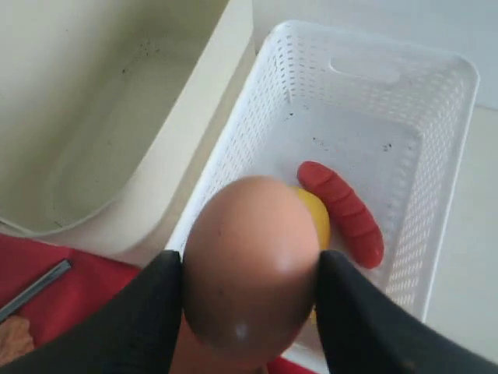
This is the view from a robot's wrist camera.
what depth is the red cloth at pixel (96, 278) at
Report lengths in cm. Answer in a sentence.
The depth is 31.6cm.

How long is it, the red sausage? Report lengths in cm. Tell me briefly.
9.3cm or so.

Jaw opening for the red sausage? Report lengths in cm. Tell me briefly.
roughly 2.6cm

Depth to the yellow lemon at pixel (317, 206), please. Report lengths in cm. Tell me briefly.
Roughly 27.6cm.

